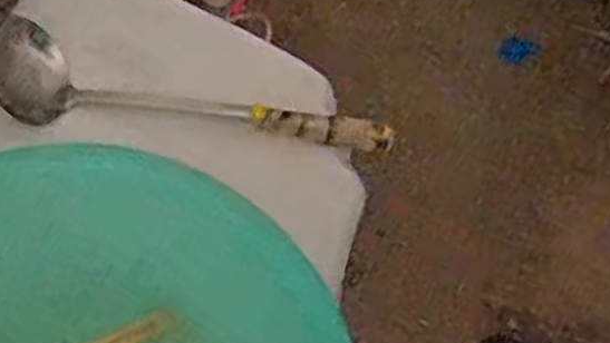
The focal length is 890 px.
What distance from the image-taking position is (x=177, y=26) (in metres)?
0.797

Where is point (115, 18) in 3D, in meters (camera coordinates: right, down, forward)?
(-0.169, -0.137, 0.778)

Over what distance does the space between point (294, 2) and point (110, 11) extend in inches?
41.68

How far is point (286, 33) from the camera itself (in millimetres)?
1790

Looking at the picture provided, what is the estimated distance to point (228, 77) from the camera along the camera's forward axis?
0.794 meters

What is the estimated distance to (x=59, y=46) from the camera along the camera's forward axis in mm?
756

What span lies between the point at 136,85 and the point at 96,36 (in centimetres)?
5.7

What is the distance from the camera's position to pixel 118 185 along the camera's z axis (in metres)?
0.616

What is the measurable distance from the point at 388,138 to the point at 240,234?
0.205m

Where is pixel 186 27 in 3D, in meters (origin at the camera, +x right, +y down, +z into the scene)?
(-0.107, -0.131, 0.800)

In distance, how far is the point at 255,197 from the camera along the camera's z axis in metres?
0.794

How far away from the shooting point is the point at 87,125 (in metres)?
0.743

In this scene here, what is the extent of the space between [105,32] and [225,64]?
112 millimetres

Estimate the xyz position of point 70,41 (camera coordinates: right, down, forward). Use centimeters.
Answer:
(-20.5, -11.4, 76.1)

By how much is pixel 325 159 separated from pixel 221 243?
181 mm

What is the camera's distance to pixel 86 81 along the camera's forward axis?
0.758 metres

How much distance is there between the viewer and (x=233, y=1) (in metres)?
1.717
